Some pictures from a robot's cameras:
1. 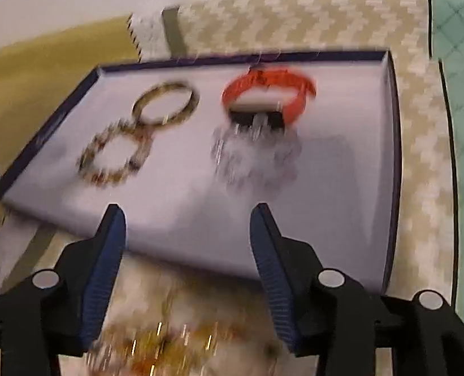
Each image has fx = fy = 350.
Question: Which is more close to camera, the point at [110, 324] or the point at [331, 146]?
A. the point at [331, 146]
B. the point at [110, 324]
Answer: B. the point at [110, 324]

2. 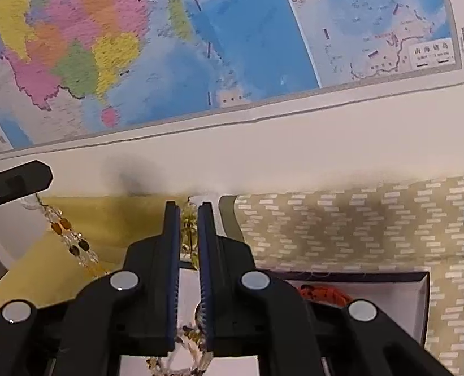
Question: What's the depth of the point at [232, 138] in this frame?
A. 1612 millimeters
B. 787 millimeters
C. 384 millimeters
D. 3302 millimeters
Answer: C. 384 millimeters

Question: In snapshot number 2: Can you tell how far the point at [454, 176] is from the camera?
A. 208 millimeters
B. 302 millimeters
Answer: B. 302 millimeters

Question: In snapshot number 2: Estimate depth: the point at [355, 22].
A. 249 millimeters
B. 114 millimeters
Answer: A. 249 millimeters

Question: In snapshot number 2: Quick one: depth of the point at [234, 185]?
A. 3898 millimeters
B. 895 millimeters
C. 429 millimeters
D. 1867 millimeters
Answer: C. 429 millimeters

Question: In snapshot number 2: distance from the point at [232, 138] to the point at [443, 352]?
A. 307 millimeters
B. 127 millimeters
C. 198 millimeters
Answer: A. 307 millimeters

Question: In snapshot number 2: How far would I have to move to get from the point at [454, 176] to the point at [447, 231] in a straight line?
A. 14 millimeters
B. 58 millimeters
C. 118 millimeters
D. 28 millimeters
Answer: B. 58 millimeters

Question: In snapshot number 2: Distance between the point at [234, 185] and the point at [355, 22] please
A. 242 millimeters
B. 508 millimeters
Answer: A. 242 millimeters

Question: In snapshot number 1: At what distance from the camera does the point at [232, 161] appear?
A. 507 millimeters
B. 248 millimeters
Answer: B. 248 millimeters

